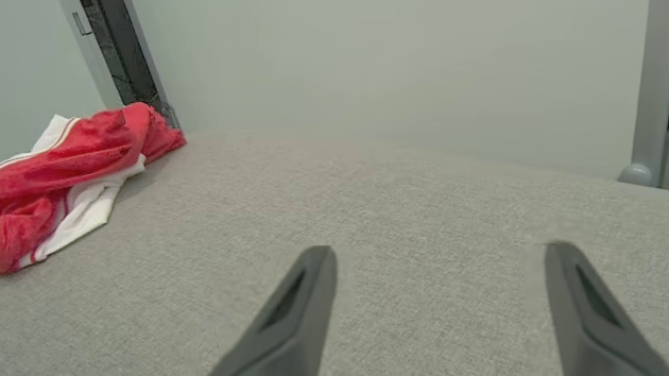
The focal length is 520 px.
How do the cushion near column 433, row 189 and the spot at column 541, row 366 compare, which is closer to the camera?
spot at column 541, row 366
